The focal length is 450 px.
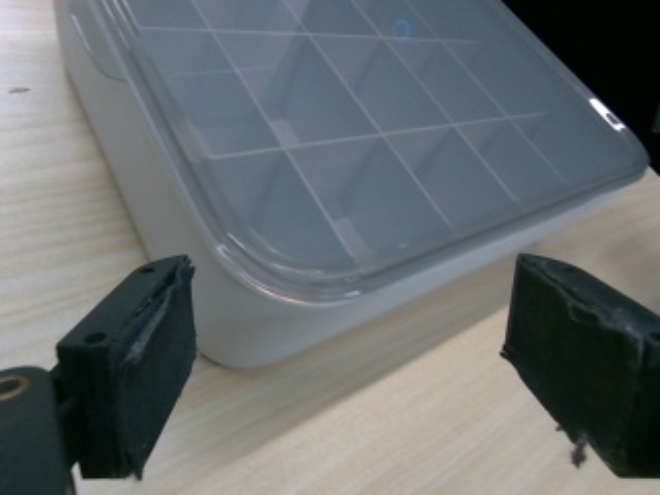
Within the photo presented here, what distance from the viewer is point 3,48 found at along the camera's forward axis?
8.99 inches

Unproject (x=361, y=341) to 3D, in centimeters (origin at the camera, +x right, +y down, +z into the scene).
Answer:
(1.6, 4.8, 22.8)

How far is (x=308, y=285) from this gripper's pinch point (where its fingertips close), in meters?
0.021

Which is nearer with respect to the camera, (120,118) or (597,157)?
(120,118)

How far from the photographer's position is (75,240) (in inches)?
7.50

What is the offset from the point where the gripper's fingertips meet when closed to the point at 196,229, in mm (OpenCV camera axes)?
(-46, -13, 18)

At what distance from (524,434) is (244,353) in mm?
166

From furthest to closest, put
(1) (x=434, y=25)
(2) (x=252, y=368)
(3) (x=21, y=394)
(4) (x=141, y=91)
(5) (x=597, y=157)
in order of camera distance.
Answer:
1. (1) (x=434, y=25)
2. (5) (x=597, y=157)
3. (2) (x=252, y=368)
4. (4) (x=141, y=91)
5. (3) (x=21, y=394)

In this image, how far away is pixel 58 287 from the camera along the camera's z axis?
0.177 m

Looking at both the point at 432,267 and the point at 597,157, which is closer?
the point at 432,267

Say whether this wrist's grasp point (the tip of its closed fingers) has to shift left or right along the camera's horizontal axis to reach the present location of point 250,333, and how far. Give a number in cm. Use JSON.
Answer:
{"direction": "left", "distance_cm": 3.4}

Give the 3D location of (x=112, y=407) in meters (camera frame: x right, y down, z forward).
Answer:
(-0.031, 0.023, 0.062)

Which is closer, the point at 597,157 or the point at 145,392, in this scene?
the point at 145,392

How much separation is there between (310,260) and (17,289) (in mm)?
123

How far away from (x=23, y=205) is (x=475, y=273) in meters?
0.254

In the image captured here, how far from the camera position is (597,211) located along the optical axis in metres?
0.427

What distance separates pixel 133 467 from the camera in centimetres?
6.5

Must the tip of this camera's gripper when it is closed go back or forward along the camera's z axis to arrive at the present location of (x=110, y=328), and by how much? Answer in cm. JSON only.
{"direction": "back", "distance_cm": 4.9}

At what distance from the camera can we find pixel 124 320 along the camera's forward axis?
6.7 centimetres

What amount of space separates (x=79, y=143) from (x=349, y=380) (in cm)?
17.7

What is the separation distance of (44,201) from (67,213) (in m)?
0.011

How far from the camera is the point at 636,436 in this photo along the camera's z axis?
0.068 m

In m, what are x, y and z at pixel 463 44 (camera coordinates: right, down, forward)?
(0.091, -0.139, 0.307)

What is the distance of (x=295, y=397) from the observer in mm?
197

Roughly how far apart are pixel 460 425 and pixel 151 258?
0.559 feet

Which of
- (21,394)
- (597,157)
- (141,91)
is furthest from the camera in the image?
(597,157)

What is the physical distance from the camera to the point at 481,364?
0.839 feet
